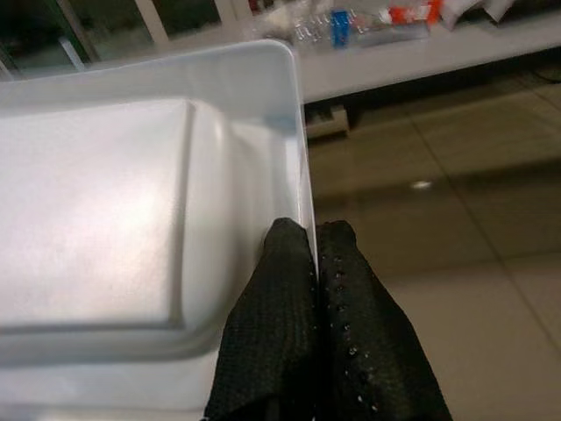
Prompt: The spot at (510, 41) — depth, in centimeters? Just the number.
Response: 40

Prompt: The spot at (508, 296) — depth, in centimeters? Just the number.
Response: 89

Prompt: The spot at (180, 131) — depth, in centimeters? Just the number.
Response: 10

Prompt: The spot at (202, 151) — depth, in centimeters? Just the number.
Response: 10

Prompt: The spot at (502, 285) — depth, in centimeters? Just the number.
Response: 91

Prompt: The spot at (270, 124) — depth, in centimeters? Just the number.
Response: 15

